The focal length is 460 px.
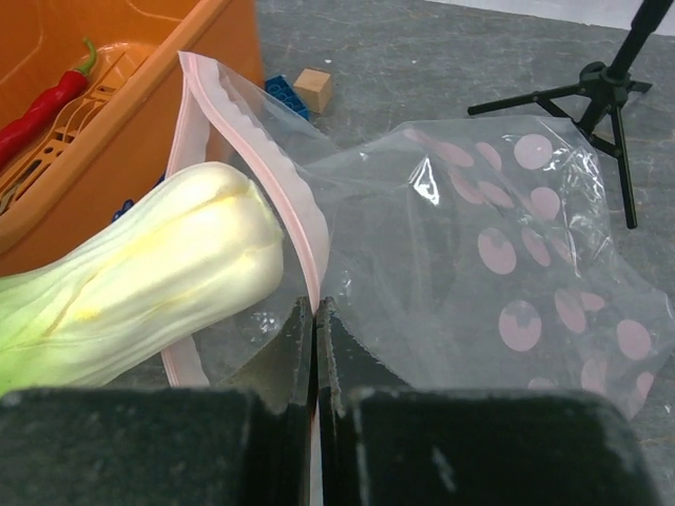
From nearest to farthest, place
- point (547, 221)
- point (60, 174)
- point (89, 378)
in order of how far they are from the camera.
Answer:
point (89, 378)
point (60, 174)
point (547, 221)

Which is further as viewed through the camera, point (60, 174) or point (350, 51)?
point (350, 51)

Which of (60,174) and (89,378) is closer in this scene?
(89,378)

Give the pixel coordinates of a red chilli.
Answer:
(13, 127)

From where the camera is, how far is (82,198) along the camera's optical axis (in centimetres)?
25.2

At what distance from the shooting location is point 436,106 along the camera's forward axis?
1.567ft

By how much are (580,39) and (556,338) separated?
1.232 feet

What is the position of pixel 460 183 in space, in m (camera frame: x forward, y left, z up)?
(0.401, -0.107, 0.060)

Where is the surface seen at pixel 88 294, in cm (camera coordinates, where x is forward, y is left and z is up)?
(15.6, 8.7, -1.5)

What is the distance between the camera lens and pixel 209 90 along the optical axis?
0.517ft

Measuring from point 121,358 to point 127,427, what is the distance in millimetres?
150

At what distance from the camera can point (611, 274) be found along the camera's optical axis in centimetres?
37.1

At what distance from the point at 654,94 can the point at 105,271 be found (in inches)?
21.40

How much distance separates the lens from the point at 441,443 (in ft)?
0.10

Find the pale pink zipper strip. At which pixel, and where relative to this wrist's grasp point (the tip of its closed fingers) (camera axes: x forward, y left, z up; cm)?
(256, 138), offset (0.0, 1.9, 5.5)

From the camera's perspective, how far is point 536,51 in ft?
1.70

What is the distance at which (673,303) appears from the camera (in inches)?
14.06

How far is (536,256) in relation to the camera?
37.7cm

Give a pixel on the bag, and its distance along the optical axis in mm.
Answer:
[487, 265], 372 mm

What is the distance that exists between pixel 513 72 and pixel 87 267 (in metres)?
0.48
